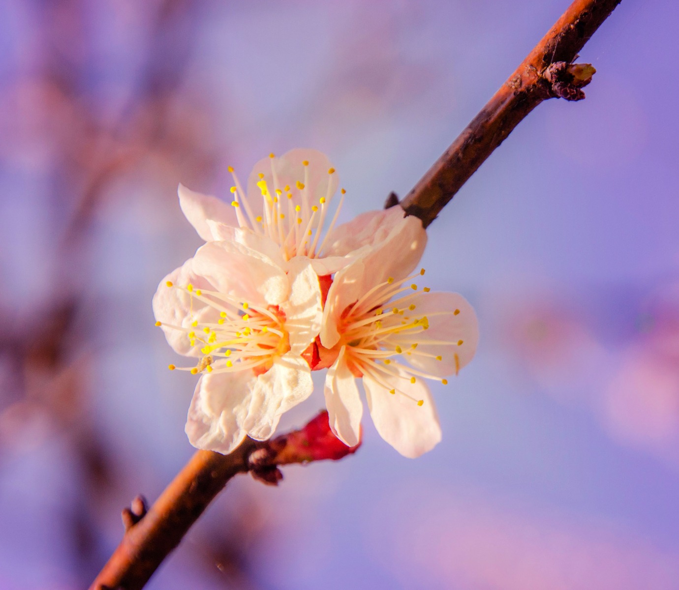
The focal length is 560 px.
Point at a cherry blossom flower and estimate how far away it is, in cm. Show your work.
Position in the image: (291, 214)
Endpoints: (180, 199), (419, 223)
Apparent span = sqrt((419 - 180)**2 + (223 - 199)**2) = 240 px
Real span ~ 2.7 cm
Distance from the camera = focal length * real span / apparent span = 560 * 2.7 / 240 = 6.3 cm
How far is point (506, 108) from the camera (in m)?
0.054
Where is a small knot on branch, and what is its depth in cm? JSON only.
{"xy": [568, 79], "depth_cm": 5.2}
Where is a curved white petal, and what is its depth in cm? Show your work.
Position in the image: (373, 273)
Endpoints: (321, 331), (421, 223)
Apparent span = sqrt((421 - 321)**2 + (331 - 223)**2) = 147 px
Real span ~ 1.4 cm
Distance from the camera = focal length * real span / apparent span = 560 * 1.4 / 147 = 5.3 cm
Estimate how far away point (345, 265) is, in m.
0.052
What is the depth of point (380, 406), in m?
0.061
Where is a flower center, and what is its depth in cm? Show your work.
Position in the image: (233, 333)
Endpoints: (157, 322), (289, 349)
Apparent span = sqrt((289 - 157)**2 + (349 - 322)**2) = 135 px
Real span ~ 1.4 cm
Distance from the camera = focal length * real span / apparent span = 560 * 1.4 / 135 = 5.8 cm
